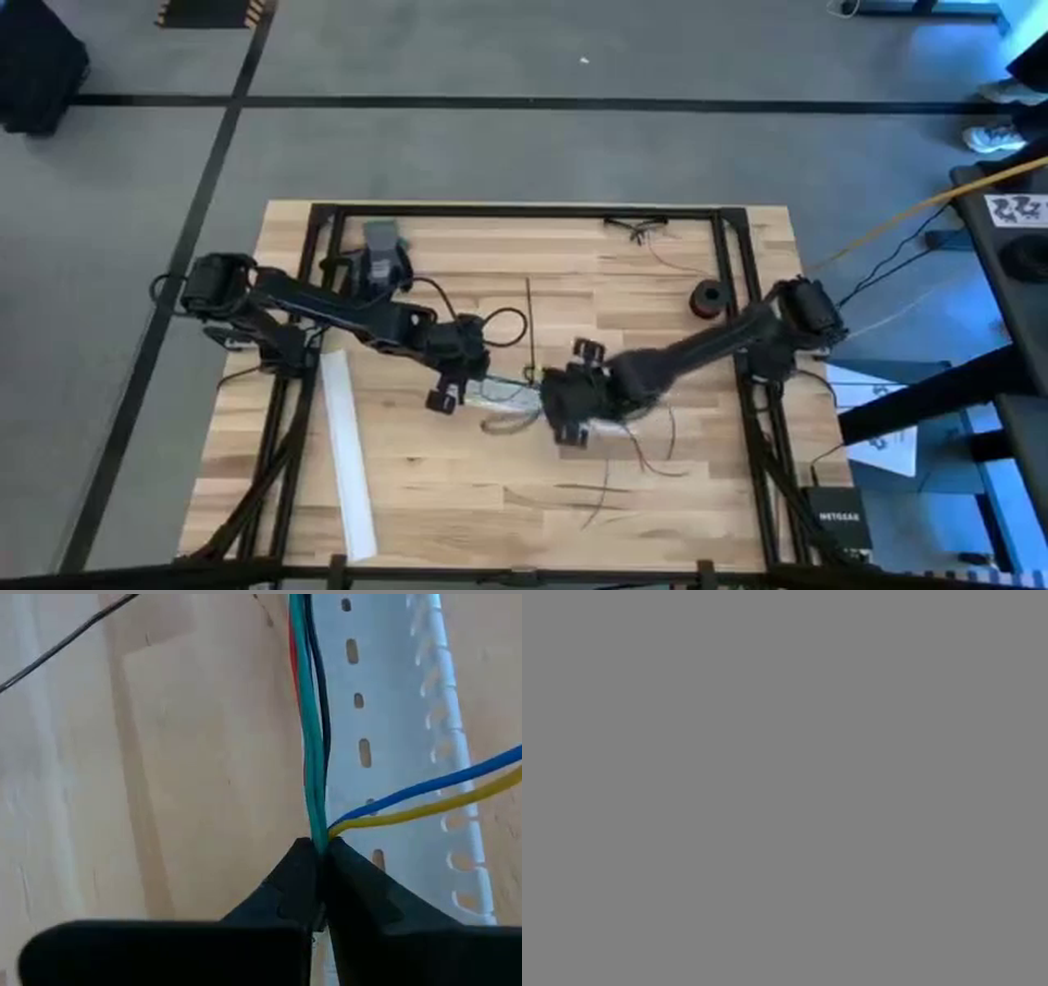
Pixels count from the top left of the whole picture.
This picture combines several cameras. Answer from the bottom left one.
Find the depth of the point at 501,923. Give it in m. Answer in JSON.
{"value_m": 0.133}
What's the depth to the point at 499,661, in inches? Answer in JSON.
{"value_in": 5.7}
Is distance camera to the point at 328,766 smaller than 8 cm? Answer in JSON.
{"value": false}
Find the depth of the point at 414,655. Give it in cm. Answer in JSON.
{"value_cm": 15.0}
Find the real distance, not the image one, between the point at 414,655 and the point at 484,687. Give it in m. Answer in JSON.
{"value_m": 0.032}
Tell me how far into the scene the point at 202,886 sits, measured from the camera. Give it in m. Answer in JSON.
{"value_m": 0.154}
